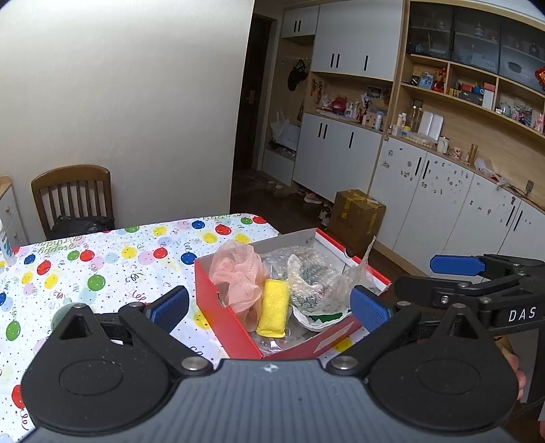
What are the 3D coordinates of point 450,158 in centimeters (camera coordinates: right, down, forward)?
(131.4, -50.7, 148.5)

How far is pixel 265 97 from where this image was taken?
2.92 metres

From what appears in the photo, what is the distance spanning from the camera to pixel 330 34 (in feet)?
6.38

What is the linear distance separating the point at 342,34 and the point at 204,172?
74.86 inches

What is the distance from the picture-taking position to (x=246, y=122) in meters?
3.03

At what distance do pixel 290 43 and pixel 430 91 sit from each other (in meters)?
1.95

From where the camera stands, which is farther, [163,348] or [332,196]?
[332,196]

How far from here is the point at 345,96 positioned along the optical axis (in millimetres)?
2415

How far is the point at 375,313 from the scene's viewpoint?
0.11 m

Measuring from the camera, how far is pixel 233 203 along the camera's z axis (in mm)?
2576

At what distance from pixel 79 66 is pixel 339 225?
2100mm

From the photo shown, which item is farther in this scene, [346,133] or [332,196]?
[332,196]

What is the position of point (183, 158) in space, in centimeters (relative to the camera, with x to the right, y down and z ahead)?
(-46.8, -37.0, 128.7)

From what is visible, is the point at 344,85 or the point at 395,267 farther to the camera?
the point at 344,85

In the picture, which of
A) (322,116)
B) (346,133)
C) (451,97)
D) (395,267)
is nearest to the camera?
(451,97)

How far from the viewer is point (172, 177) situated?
130.1 centimetres

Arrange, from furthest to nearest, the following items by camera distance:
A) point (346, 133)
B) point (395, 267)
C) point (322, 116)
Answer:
point (322, 116)
point (346, 133)
point (395, 267)

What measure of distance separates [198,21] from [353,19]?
1632mm

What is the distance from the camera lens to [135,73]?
910 millimetres

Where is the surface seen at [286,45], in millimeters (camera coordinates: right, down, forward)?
(193, -2262, 2590)

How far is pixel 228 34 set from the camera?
3.447 ft

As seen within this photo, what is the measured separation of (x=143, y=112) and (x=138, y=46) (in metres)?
0.34

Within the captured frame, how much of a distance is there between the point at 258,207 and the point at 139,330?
2514mm
